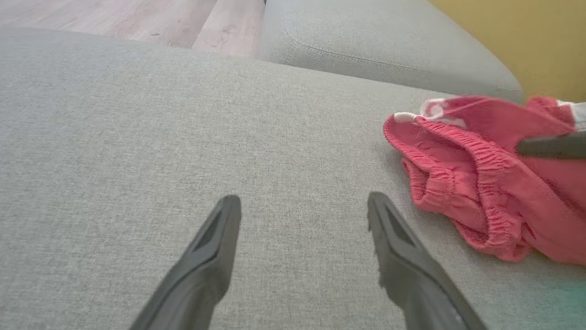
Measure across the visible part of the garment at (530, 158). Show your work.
Physical size: about 11.7 cm
Opposite edges: (519, 260), (537, 97)
Apparent size = sqrt((537 - 519)^2 + (260 - 97)^2) = 164 px
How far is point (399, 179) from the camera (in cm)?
26.1
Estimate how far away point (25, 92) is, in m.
0.259
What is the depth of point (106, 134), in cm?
23.6
